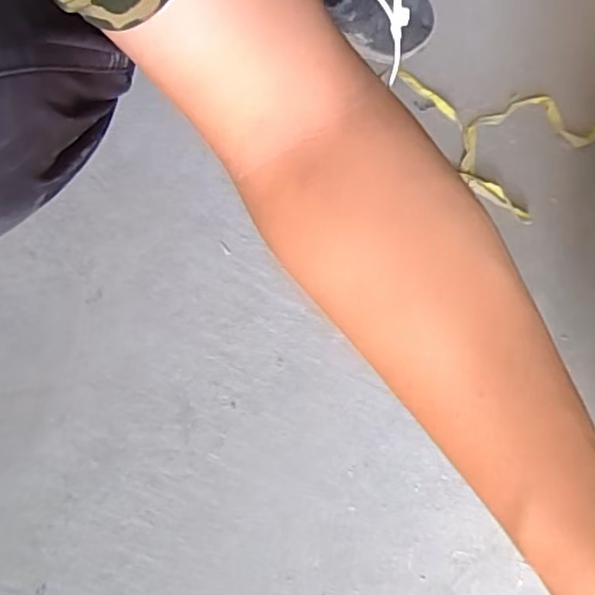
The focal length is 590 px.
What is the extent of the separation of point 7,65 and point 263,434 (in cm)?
40.1

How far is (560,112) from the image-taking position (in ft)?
2.041

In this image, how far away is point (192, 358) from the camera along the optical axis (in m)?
0.530

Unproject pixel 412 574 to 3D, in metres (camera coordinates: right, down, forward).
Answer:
(0.095, 0.233, 0.518)

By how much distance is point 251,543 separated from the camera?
0.502m

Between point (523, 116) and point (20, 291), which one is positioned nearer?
point (20, 291)

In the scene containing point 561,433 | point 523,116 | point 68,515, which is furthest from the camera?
point 523,116

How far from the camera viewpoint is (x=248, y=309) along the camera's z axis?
547mm

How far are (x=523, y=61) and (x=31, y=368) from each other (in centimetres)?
57.3

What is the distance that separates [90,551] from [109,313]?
203 millimetres

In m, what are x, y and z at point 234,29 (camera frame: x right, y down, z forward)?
(-0.024, -0.100, 0.215)

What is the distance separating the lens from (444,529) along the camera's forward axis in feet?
1.738

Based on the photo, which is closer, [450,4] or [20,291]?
[20,291]

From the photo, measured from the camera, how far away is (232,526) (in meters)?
0.504

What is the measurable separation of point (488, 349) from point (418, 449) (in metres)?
0.311

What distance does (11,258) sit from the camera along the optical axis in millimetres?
522

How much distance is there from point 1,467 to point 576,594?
17.15 inches

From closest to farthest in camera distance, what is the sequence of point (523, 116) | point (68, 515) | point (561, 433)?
point (561, 433) → point (68, 515) → point (523, 116)

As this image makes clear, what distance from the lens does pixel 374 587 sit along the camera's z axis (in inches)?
20.14

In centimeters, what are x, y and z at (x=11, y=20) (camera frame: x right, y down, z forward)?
(-9.6, -9.3, 18.5)

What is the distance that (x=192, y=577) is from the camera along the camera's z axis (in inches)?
19.32

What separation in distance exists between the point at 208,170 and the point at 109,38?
13.36 inches

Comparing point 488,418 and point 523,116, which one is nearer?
point 488,418
